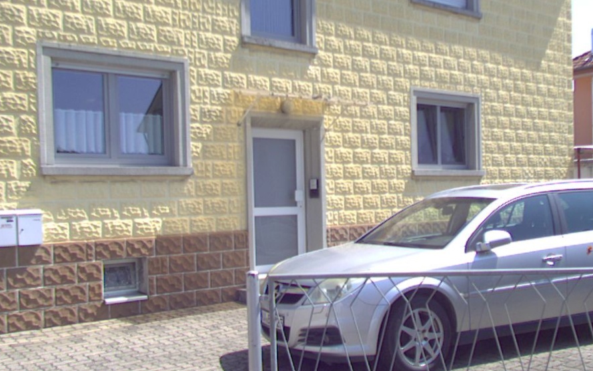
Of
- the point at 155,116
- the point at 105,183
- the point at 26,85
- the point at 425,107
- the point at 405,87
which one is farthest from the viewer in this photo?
the point at 425,107

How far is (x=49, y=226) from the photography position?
7.55 meters

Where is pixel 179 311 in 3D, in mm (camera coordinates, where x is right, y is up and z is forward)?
(-1481, -1552, 8384)

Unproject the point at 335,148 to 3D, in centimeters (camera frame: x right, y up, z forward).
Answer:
(60, 55, 1024)

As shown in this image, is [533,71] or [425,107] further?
[533,71]

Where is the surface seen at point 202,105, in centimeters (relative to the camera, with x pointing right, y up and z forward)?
(-124, 103, 882)

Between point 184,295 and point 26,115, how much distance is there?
2840mm

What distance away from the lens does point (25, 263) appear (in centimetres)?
735

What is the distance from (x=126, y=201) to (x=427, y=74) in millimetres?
5915

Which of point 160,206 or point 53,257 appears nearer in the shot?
point 53,257

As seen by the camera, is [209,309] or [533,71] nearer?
[209,309]

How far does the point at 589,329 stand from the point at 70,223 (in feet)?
18.8

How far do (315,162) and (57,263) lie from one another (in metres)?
4.10

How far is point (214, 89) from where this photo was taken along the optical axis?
8.93 metres

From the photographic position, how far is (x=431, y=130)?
11956 mm

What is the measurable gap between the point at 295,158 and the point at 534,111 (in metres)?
6.01

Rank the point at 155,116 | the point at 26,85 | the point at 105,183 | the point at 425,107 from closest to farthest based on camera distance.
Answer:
the point at 26,85 < the point at 105,183 < the point at 155,116 < the point at 425,107

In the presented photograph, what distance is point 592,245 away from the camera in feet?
19.2

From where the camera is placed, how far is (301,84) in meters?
9.86

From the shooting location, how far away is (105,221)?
7.97 m

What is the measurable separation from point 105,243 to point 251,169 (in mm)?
2293

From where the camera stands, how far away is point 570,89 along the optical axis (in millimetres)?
14330

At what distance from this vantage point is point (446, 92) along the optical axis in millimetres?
11849
